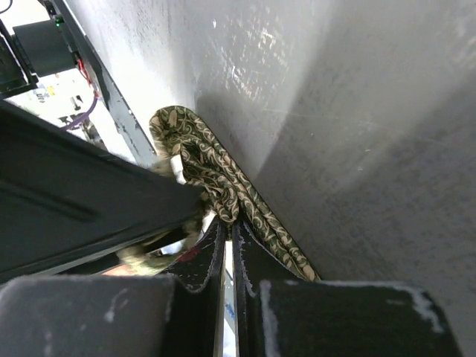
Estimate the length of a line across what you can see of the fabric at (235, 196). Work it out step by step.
Physical span ≈ 1.9 cm
Edges: (216, 212), (251, 185)
Span in pixels = √((251 - 216)² + (212 - 185)²) = 44 px
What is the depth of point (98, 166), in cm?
10.3
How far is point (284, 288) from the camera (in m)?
0.034
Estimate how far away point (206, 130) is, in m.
0.138
